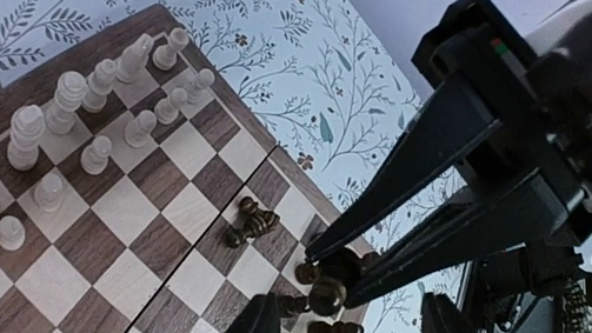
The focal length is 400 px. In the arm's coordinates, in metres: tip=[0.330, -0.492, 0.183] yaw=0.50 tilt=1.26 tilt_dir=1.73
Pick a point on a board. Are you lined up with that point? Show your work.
Board: pixel (124, 285)
Spot straight below the gripper: (152, 327)
Gap right in the picture ≈ -0.019 m
Gap up in the picture ≈ 0.019 m
Picture right, in the arm's axes = (cos(yaw), sin(yaw)) = (cos(0.50), sin(0.50)) = (0.878, 0.479)
Picture up, in the arm's axes = (-sin(yaw), cos(yaw)) = (-0.479, 0.878)
Move = gap right × picture right + gap up × picture up = -0.019 × (0.878, 0.479) + 0.019 × (-0.479, 0.878) = (-0.026, 0.008) m
New position = tip + move = (0.330, -0.492) + (-0.026, 0.008) = (0.304, -0.484) m
Length of the move = √((-0.026)² + 0.008²) = 0.027 m
Lined up (within 0.02 m)? 0.027 ≥ 0.02, so no
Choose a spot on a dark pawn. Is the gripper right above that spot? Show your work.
Dark pawn: pixel (323, 332)
Spot straight below the gripper: (152, 327)
Gap right in the picture ≈ 0.113 m
Gap up in the picture ≈ 0.016 m
Picture right, in the arm's axes = (cos(yaw), sin(yaw)) = (cos(0.50), sin(0.50)) = (0.878, 0.479)
Picture up, in the arm's axes = (-sin(yaw), cos(yaw)) = (-0.479, 0.878)
Move = gap right × picture right + gap up × picture up = 0.113 × (0.878, 0.479) + 0.016 × (-0.479, 0.878) = (0.092, 0.068) m
New position = tip + move = (0.330, -0.492) + (0.092, 0.068) = (0.422, -0.424) m
Length of the move = √(0.092² + 0.068²) = 0.114 m
Lined up (within 0.02 m)? 0.114 ≥ 0.02, so no
